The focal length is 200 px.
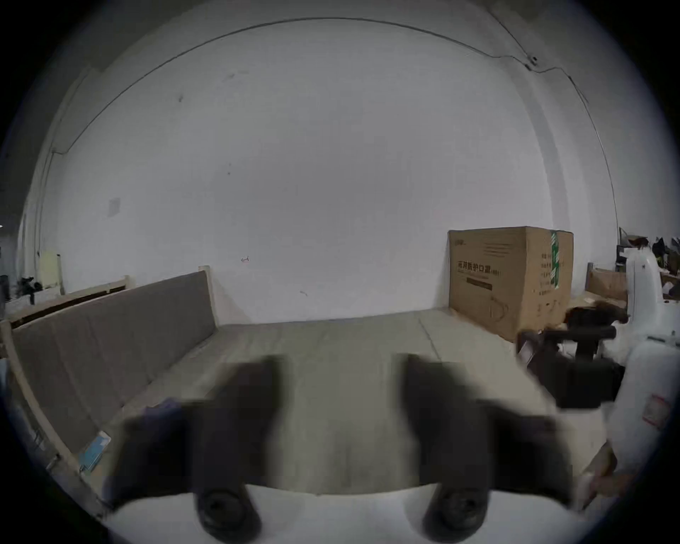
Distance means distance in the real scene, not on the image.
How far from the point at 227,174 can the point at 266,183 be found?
10.86 inches

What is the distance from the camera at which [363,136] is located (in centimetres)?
101.0

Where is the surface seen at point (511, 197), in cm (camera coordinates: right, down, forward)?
(127.3, -56.1, 108.0)

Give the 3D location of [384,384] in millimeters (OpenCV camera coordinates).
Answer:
(135, 341, 549)

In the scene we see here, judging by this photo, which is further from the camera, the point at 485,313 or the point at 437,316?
the point at 437,316

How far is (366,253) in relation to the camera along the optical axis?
1.125 m

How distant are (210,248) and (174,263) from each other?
1.065 feet

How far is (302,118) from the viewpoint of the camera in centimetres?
96.9

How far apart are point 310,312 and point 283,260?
1.116 ft

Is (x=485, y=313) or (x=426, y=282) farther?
(x=426, y=282)

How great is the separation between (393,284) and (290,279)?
1.958 feet

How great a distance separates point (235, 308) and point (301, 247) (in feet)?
1.827

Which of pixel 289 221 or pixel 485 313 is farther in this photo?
pixel 289 221

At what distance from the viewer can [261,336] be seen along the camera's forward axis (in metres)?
0.935

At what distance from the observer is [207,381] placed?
544 millimetres

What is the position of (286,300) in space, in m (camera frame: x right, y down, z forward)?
(-0.311, 0.161, 1.132)

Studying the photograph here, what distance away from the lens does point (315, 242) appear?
1.099 metres

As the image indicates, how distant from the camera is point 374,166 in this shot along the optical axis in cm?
105.0

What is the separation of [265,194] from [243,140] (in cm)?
41.0

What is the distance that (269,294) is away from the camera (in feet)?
3.676

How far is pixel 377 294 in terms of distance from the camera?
3.805 feet
